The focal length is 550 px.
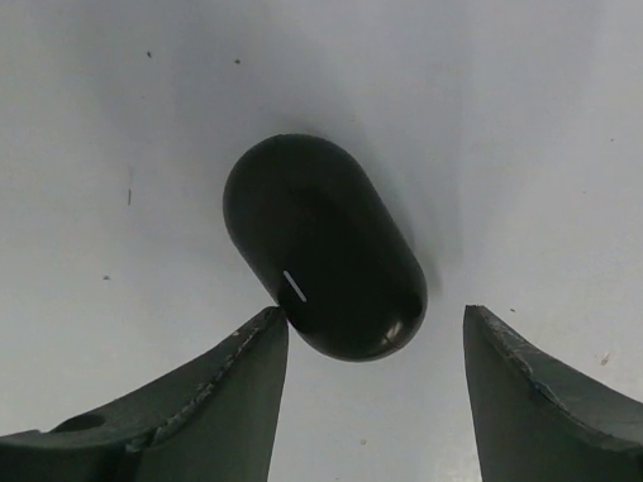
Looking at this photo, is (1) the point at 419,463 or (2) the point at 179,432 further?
(1) the point at 419,463

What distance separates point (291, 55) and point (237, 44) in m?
0.014

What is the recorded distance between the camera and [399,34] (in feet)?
0.429

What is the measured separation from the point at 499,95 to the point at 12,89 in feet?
0.433

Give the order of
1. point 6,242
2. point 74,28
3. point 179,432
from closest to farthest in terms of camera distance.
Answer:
point 179,432 → point 74,28 → point 6,242

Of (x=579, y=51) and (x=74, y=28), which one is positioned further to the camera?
(x=74, y=28)

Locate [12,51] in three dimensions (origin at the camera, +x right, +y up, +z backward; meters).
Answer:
(-0.082, 0.051, -0.155)

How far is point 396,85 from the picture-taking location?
13.6cm

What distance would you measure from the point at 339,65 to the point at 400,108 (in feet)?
0.061

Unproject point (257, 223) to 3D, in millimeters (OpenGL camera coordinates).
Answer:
(-16, 4, -140)

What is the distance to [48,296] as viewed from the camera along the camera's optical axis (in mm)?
189

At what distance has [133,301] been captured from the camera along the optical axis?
0.183 metres

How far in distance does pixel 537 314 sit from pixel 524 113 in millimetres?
60

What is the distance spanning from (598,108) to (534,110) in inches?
0.60

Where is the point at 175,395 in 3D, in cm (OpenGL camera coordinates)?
(-2.3, -2.5, -9.0)

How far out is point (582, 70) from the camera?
0.125m

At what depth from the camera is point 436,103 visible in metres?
0.136

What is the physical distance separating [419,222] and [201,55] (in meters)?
0.072

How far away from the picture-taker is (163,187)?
0.163m

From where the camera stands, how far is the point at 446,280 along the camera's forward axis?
156mm

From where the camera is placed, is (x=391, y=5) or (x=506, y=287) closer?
(x=391, y=5)

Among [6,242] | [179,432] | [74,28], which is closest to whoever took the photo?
[179,432]

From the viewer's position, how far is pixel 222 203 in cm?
16.1
